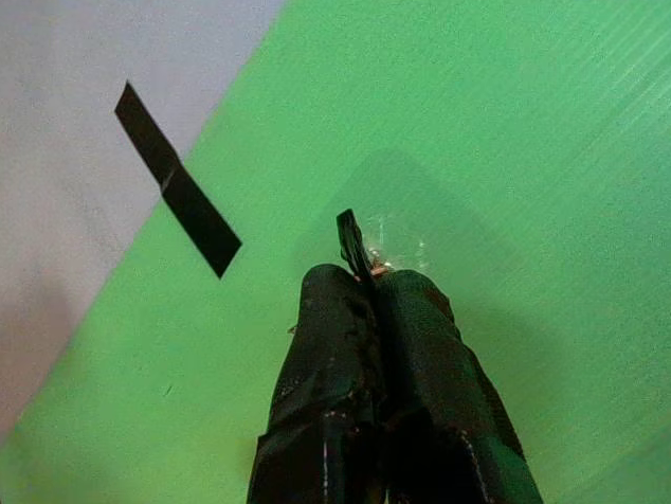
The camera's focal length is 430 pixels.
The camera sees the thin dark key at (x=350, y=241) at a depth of 11 centimetres.
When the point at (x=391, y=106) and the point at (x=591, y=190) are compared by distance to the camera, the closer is the point at (x=591, y=190).
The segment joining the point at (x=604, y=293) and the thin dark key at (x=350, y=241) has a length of 6 centimetres.
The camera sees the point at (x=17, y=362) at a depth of 24 centimetres.
